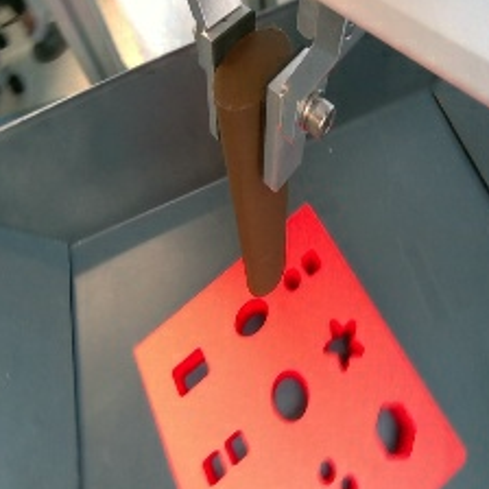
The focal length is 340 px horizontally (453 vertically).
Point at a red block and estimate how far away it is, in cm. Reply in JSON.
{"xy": [295, 387], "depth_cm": 36.6}
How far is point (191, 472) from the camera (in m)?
0.314
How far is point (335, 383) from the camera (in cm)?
32.3
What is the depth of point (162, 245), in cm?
45.0
